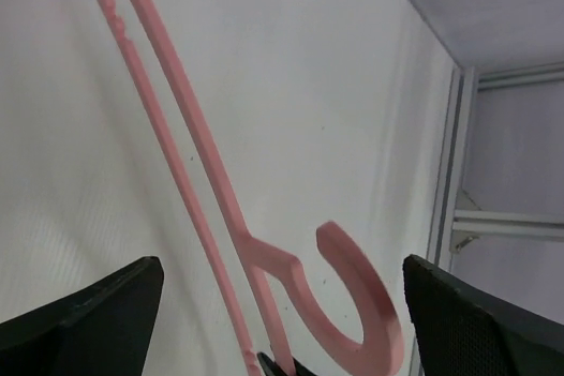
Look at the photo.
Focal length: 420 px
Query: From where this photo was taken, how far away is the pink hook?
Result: 160 millimetres.
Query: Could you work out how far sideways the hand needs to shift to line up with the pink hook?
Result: Right by 37 millimetres.
